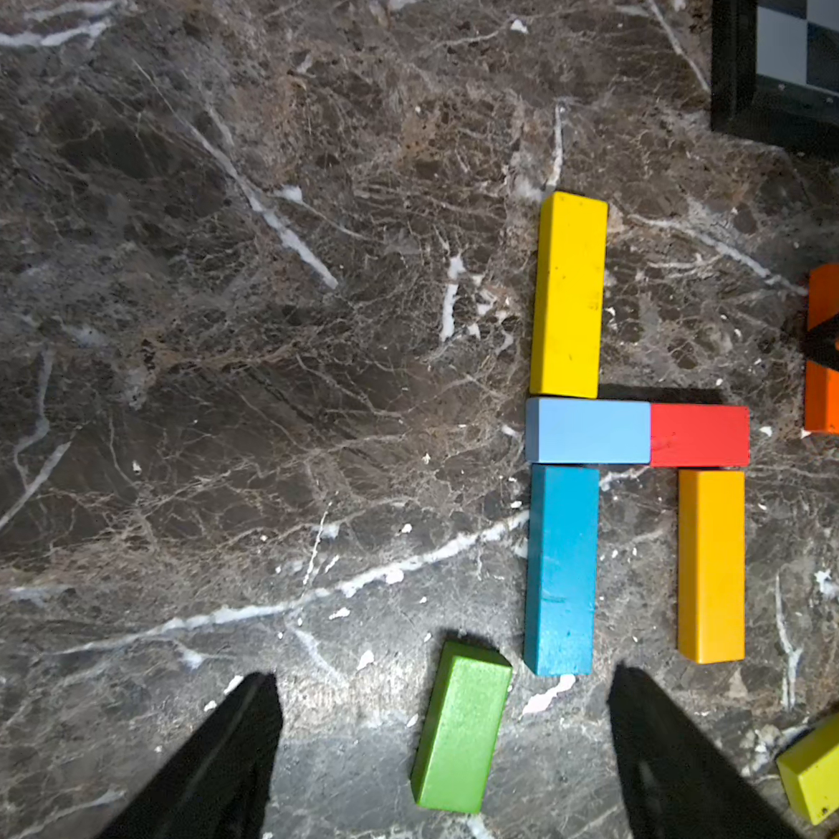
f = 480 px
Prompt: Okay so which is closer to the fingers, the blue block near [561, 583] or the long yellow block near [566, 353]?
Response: The blue block

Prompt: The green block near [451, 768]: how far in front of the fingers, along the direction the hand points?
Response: Approximately 6.0cm

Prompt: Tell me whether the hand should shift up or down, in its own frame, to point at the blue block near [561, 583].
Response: Down

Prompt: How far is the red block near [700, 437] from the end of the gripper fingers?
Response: Approximately 20.4cm

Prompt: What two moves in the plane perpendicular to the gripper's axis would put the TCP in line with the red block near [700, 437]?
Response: 13.3cm right, 3.1cm down

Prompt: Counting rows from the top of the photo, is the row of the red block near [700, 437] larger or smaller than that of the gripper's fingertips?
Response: Smaller

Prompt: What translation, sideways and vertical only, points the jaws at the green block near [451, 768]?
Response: 0.6cm right, 13.3cm down

